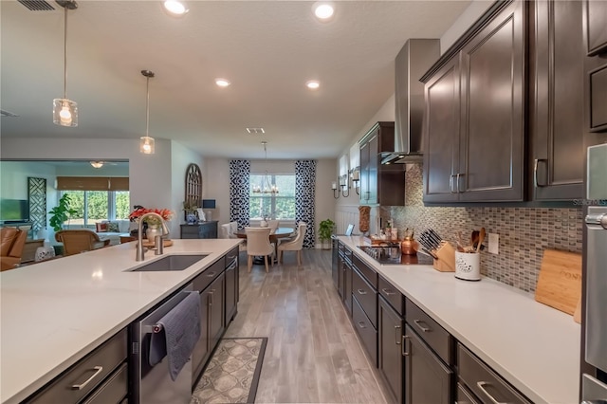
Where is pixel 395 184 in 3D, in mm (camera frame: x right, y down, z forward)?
(1062, -202, 3018)

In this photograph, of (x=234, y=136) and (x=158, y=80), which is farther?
(x=234, y=136)

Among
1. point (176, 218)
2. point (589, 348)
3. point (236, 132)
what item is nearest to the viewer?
point (589, 348)

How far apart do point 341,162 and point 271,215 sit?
2927 millimetres

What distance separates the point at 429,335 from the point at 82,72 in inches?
151

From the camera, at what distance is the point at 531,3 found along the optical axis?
3.36 feet

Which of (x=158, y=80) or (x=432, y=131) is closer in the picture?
(x=432, y=131)

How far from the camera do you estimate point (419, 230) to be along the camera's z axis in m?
2.71

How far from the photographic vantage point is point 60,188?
8.48m

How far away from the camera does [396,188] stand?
9.91 ft

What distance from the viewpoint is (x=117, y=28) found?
2.05 metres

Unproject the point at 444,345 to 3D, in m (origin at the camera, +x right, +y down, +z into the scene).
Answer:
(0.57, 0.58, 1.06)

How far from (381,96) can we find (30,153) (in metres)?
7.33

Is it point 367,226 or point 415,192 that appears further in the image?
point 367,226

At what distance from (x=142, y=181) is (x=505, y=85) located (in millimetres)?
6408

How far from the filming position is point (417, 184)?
2.70 metres

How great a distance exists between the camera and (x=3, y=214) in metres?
7.02

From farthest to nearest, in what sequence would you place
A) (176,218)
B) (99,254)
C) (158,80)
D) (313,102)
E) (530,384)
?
1. (176,218)
2. (313,102)
3. (158,80)
4. (99,254)
5. (530,384)

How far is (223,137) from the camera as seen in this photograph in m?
5.49

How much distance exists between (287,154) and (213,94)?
13.1ft

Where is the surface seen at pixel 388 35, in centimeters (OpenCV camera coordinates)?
(68, -134, 212)

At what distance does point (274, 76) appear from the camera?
110 inches

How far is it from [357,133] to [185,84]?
10.2ft
